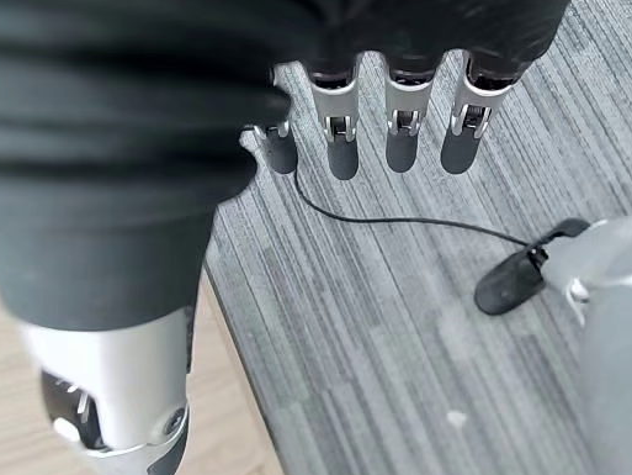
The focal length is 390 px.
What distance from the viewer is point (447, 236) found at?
2.033 feet

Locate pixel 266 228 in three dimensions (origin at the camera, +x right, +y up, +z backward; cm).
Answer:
(-9.3, 1.5, -74.0)

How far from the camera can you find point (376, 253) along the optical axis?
0.662 m

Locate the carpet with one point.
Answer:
[417,346]

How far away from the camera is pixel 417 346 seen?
632 mm

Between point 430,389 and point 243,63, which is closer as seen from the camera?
point 243,63

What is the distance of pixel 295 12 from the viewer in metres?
0.057

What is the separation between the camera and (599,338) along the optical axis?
25.1cm

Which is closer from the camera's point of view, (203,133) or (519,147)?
(203,133)

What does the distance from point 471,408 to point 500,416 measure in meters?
0.043

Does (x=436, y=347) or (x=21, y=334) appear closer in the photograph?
(x=21, y=334)

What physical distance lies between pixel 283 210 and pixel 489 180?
35.6cm

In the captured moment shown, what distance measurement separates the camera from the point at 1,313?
0.425m

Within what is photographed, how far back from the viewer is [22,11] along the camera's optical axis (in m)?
0.039

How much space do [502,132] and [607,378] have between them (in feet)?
1.550

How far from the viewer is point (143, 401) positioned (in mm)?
68

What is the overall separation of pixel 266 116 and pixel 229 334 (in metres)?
0.709

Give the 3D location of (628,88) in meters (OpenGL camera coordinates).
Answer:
(0.447, 0.212, -0.552)
